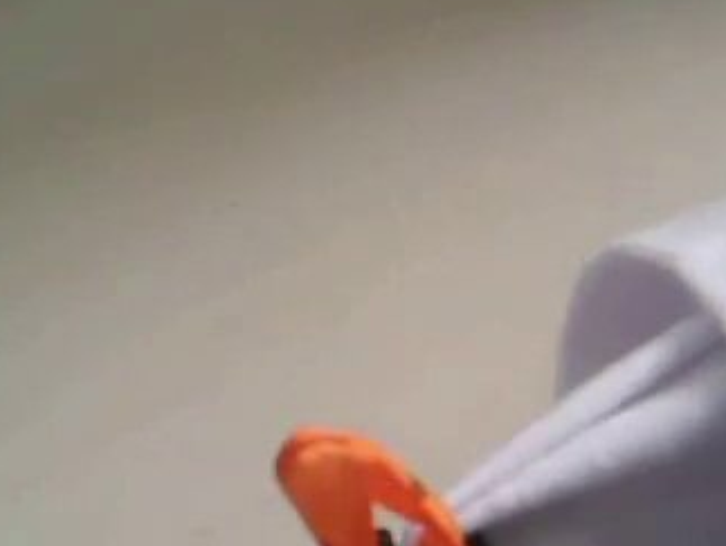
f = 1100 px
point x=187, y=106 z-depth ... 39.9 cm.
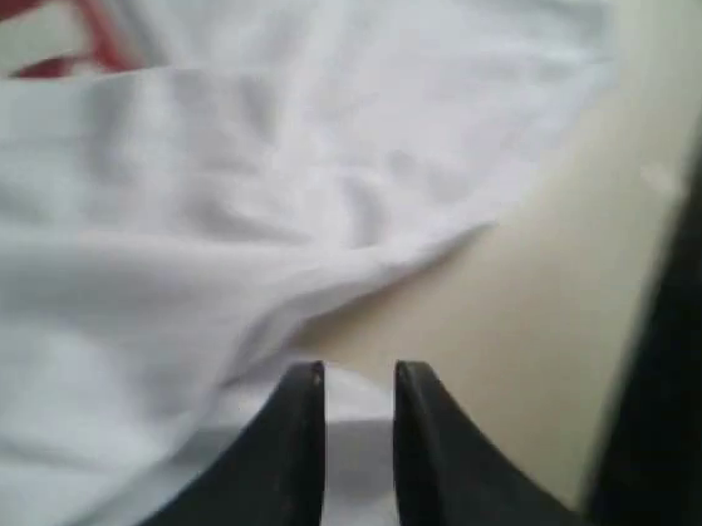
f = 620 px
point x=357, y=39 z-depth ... 34.1 cm.
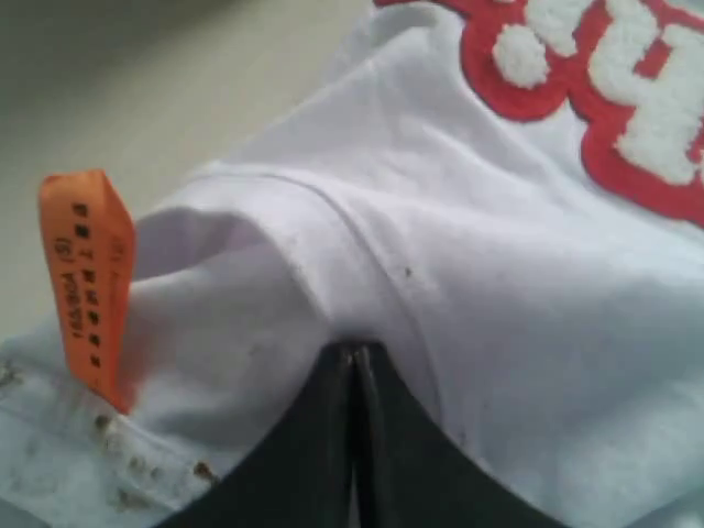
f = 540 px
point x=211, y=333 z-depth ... 12.9 cm.
